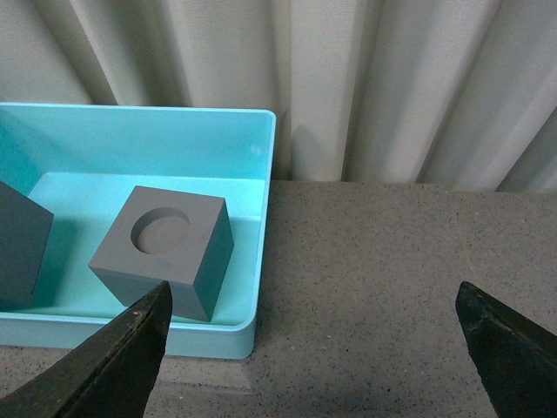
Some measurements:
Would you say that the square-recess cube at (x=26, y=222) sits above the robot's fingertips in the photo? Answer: yes
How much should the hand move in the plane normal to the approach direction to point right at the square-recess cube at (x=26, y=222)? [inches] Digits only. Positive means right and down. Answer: -9.5, 3.8
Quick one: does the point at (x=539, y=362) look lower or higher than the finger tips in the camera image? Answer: lower
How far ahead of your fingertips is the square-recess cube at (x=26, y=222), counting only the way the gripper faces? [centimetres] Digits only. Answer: 19.3
